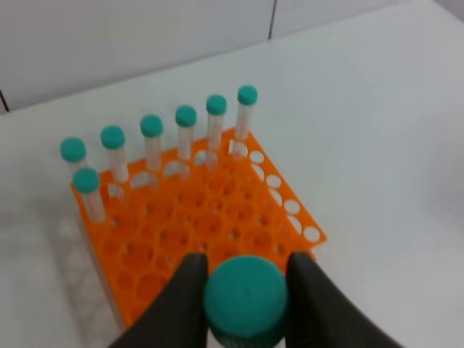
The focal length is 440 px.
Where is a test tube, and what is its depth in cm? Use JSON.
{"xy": [245, 298], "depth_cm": 10.1}
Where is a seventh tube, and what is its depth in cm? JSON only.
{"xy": [87, 192], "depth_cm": 35.9}
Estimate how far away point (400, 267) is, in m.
0.48
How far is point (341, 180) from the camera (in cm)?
54.2
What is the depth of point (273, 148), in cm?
56.0
